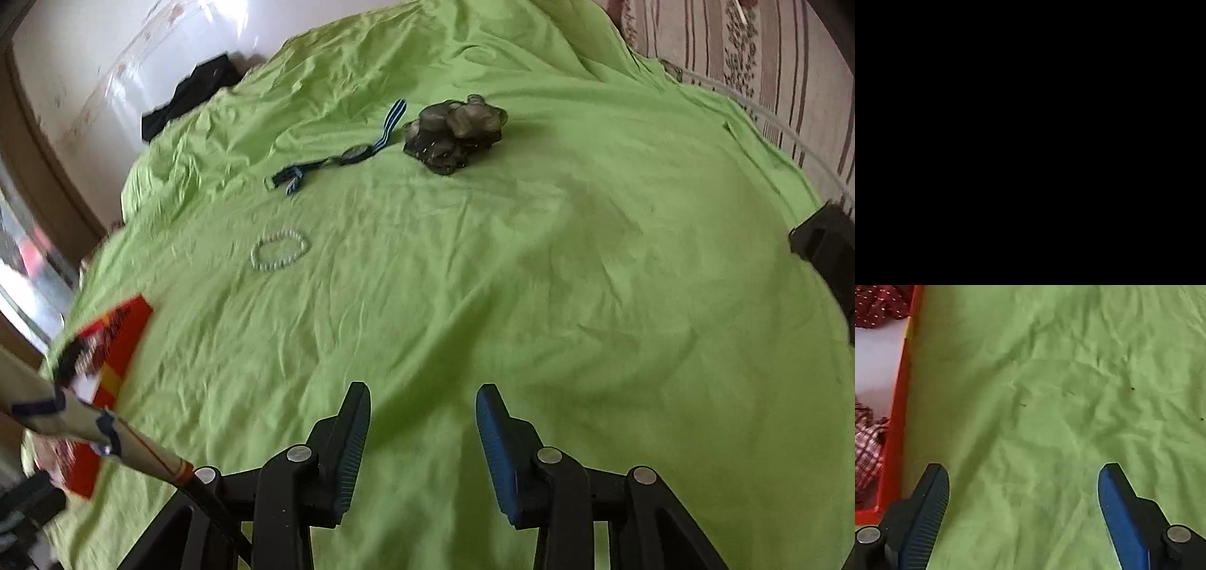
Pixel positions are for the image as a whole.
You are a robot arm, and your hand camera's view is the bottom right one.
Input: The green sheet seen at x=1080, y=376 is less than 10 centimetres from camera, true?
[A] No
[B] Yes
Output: A
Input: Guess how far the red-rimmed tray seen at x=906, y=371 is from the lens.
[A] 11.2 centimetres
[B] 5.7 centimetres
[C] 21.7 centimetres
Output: C
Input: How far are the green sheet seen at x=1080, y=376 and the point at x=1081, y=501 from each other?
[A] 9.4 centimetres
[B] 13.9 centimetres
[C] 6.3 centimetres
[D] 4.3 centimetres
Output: A
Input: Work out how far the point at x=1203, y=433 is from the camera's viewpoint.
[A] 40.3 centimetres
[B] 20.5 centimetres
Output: B
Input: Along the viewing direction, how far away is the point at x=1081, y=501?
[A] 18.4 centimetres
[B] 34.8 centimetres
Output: A
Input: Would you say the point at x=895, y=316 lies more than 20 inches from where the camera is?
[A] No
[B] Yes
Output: A
